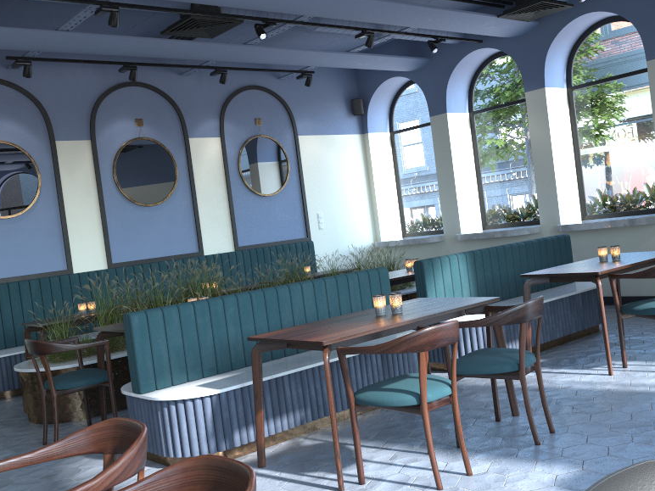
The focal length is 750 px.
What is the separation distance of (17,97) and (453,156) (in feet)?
18.3

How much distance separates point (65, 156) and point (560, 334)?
5778mm

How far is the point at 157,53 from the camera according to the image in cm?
806

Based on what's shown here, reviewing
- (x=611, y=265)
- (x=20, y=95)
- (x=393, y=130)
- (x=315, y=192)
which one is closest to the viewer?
(x=611, y=265)

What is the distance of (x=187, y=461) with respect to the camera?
192 cm

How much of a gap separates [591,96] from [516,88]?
1.13 metres

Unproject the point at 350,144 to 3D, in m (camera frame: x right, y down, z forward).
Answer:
(0.36, -1.55, 11.52)

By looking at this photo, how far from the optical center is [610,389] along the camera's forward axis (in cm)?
503

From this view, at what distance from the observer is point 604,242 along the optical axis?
8.75 m

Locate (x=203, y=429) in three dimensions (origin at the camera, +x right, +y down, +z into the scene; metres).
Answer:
(-0.73, 1.08, 4.43)

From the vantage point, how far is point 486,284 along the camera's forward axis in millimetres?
6728

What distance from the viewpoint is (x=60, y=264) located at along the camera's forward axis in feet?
28.2

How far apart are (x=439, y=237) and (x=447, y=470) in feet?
22.7

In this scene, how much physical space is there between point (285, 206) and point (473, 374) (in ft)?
22.3

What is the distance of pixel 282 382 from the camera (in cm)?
477

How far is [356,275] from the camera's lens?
5757 mm

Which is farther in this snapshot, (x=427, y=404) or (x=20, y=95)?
(x=20, y=95)

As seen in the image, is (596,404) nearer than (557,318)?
Yes

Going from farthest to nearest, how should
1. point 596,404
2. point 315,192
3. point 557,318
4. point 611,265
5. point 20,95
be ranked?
point 315,192 → point 20,95 → point 557,318 → point 611,265 → point 596,404

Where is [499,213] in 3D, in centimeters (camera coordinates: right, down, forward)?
(240, -45, 1048)

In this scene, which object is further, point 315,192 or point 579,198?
point 315,192

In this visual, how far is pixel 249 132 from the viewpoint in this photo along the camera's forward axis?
10.3 m

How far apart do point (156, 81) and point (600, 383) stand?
6629 mm
